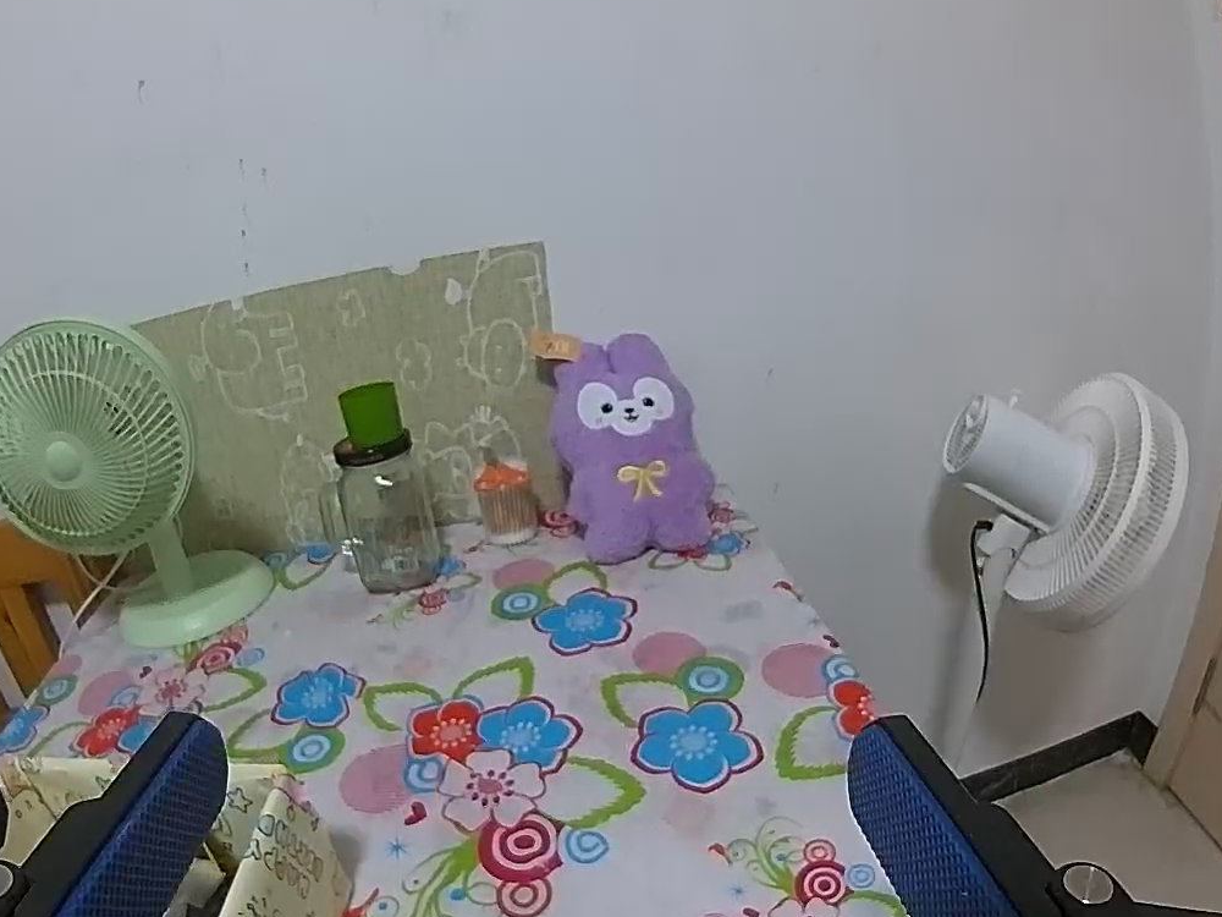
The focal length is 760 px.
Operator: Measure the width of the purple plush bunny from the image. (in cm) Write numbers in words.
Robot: twelve centimetres
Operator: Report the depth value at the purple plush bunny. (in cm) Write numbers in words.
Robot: sixty-six centimetres
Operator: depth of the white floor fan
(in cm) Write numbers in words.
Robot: sixty-two centimetres
